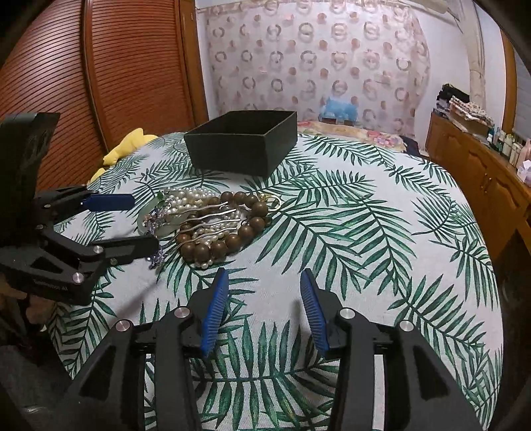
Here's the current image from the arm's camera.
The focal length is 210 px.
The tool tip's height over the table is seventeen millimetres.
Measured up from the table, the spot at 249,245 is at zero millimetres.
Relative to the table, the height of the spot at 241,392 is zero millimetres.
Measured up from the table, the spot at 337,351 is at fifty-three millimetres.
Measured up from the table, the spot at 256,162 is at twenty millimetres.
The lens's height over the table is one hundred thirty-three millimetres.
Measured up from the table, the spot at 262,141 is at forty-nine millimetres.
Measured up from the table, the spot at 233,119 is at forty-two millimetres.
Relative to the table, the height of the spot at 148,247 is thirty-six millimetres.
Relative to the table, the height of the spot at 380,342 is fifty-two millimetres.
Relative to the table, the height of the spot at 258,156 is twenty-nine millimetres.
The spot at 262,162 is twenty-one millimetres above the table.
